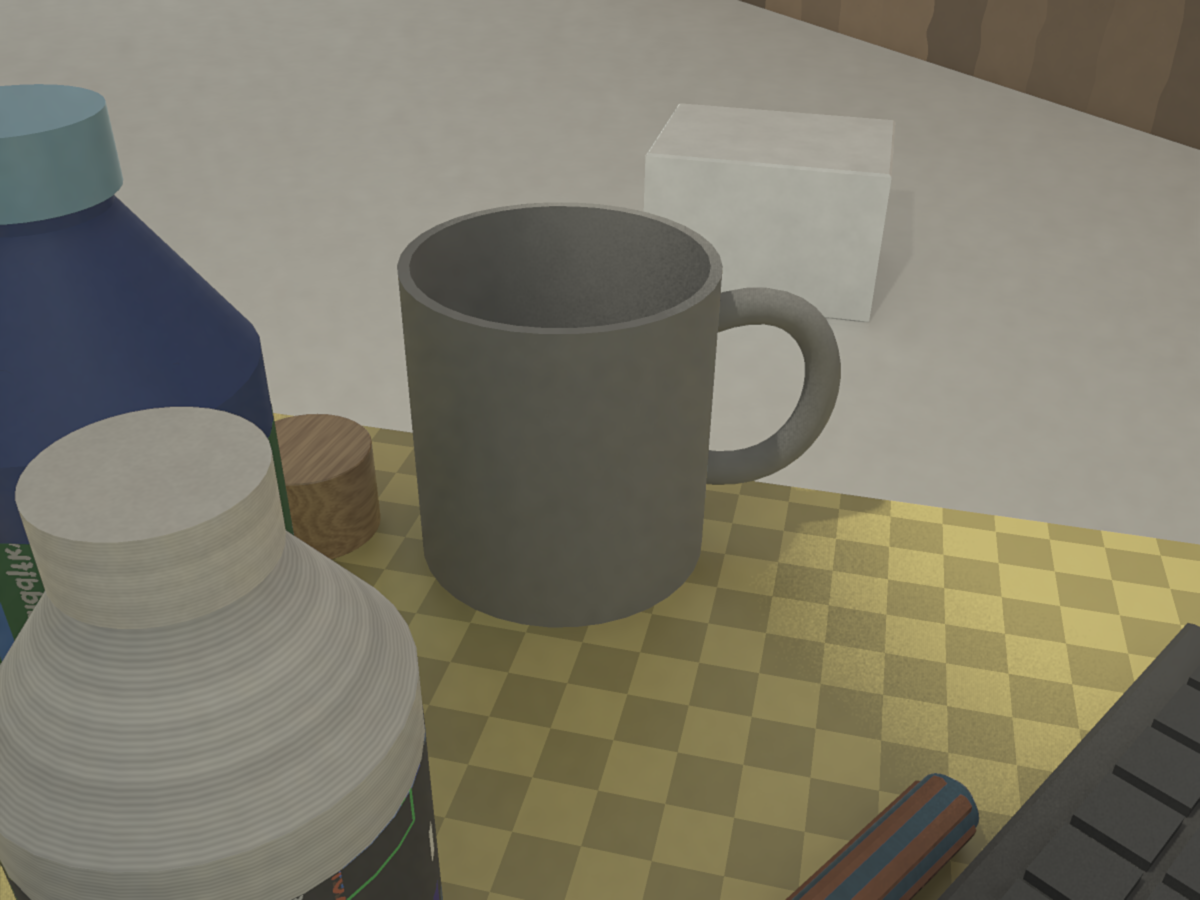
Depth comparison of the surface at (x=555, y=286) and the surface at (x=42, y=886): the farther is the surface at (x=555, y=286).
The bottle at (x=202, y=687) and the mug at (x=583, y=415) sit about 13.9cm from each other.
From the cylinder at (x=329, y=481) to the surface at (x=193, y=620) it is 17.3cm.
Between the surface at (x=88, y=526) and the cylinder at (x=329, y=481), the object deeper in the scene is the cylinder at (x=329, y=481).
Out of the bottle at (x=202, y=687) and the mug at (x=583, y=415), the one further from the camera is the mug.
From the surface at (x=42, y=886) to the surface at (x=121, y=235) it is 10.0cm.
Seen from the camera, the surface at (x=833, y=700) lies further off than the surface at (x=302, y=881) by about 13.2cm.
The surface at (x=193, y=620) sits 13.8cm from the camera.
